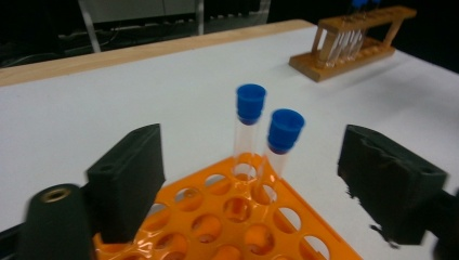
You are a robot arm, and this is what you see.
Q1. Edge to edge, how wide is the blue cap @ (250, 91)?
A1. 0.014 m

Q2. Length of the blue cap @ (250, 91)?
A2. 0.023 m

Q3. Range to the blue cap @ (250, 91)?
A3. 0.129 m

Q4. Checking: how far is the orange plastic rack @ (208, 222) from my camera right now?
A4. 0.147 m

